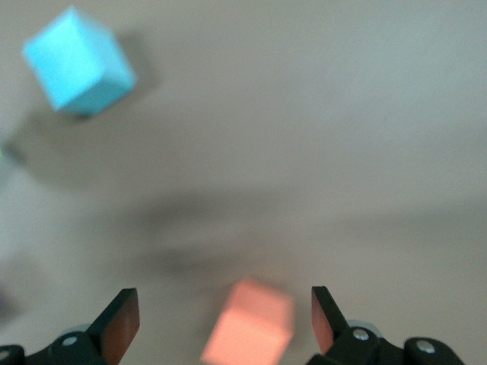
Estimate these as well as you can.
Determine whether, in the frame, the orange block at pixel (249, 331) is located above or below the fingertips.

below

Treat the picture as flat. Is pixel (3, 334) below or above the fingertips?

below

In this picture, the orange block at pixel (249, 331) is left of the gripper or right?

right

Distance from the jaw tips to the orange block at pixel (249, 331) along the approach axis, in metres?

0.094 metres

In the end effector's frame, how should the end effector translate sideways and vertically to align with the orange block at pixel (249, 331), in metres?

right 0.016 metres, then down 0.087 metres

